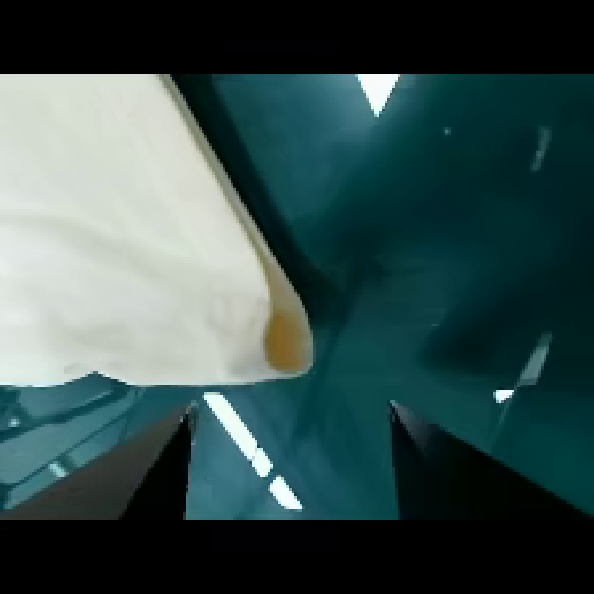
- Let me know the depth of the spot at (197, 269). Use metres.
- about 0.174 metres
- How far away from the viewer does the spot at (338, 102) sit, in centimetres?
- about 13.9 centimetres
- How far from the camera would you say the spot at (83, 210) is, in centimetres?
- about 18.0 centimetres
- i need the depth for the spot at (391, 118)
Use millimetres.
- about 136 millimetres
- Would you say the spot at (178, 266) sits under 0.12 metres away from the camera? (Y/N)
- N
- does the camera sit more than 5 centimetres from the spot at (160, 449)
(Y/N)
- Y
